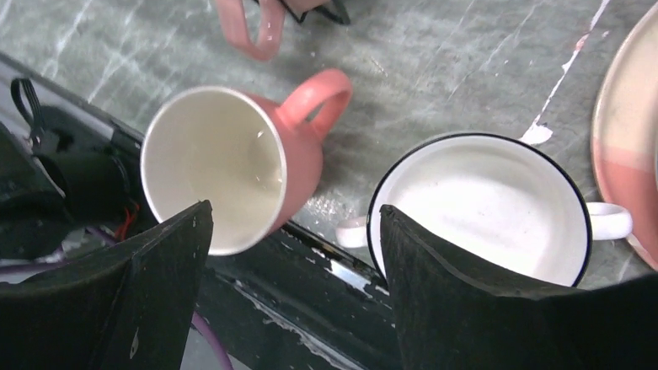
> Would at least one of these be false in the camera view: 'the white mug at x=475, y=185 is right of the gripper', 'the gripper is left of the white mug at x=475, y=185'?
no
> Should the camera pan right to bring the white mug at x=475, y=185 to the centre of the shot?
yes
